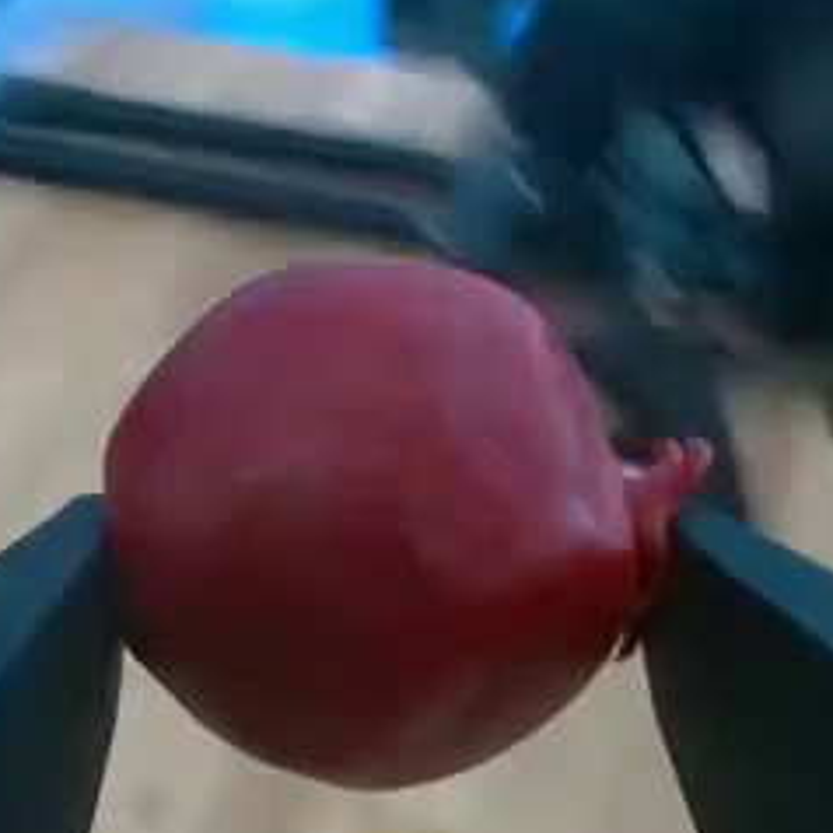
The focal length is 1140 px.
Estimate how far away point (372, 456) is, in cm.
8.9
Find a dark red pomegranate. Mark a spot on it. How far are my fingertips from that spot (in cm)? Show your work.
Where the fingertips would meet: pixel (400, 548), depth: about 11.0 cm
Dark red pomegranate: pixel (383, 544), depth: about 8.8 cm
Ahead = object depth - fingertip depth = 8.8 - 11.0 = -2.2 cm
Right of the fingertips: about -0.3 cm
Down from the fingertips: about -0.4 cm
Total distance = sqrt(ahead^2 + right^2 + down^2) = sqrt((-2.2)^2 + (-0.3)^2 + (-0.4)^2) = 2.3 cm
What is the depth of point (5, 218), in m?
0.656
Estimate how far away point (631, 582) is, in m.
0.095
